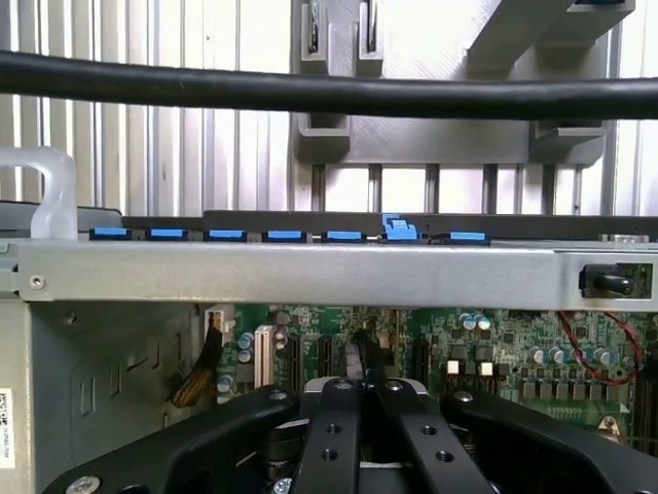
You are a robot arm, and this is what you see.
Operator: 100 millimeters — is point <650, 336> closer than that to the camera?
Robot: no
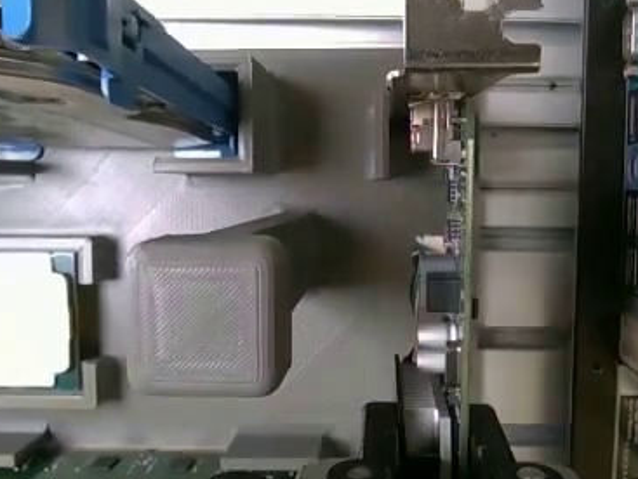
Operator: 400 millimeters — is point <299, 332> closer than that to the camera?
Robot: yes
